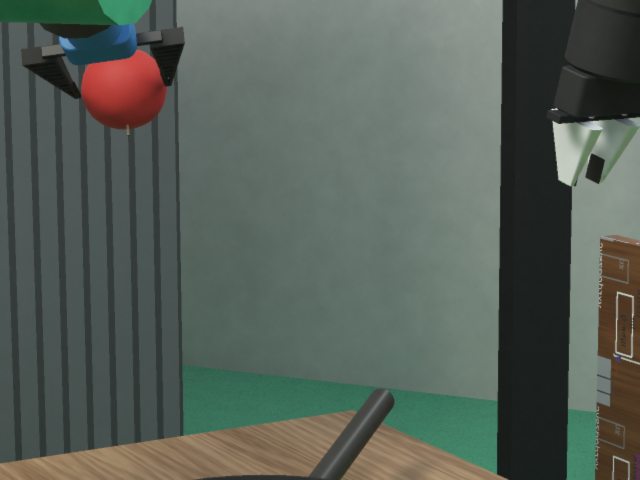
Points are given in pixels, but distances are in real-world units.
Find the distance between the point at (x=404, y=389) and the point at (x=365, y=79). 0.73 m.
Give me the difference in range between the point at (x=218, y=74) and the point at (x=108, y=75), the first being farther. 2.88 m.
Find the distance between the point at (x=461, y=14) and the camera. 4.34 m.
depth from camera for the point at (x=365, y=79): 4.47 m.
